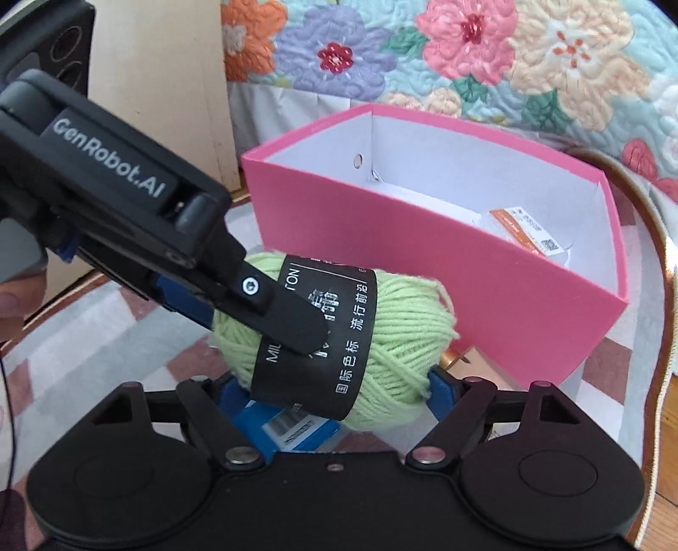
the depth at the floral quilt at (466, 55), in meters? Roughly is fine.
0.28
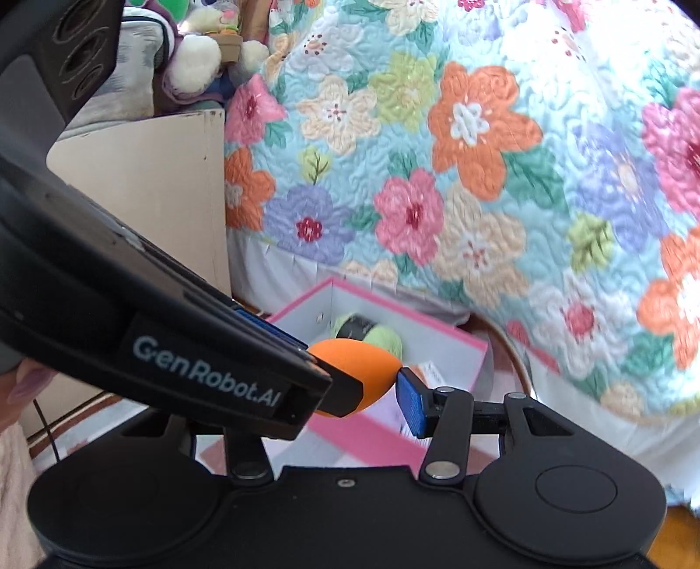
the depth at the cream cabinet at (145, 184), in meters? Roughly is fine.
0.37
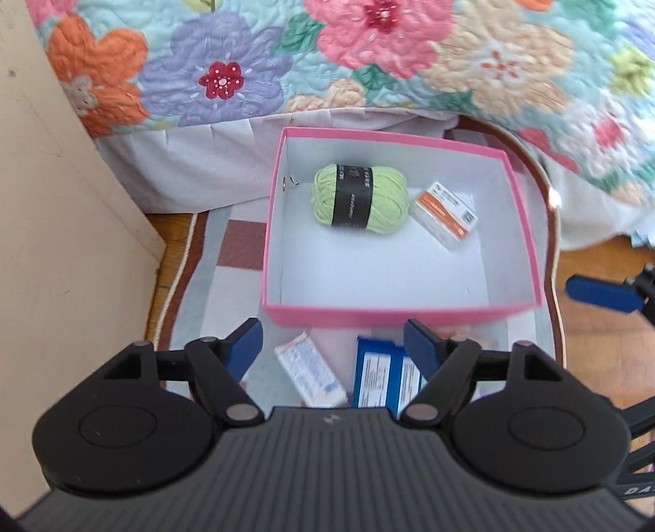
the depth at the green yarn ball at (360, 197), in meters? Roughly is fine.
0.34
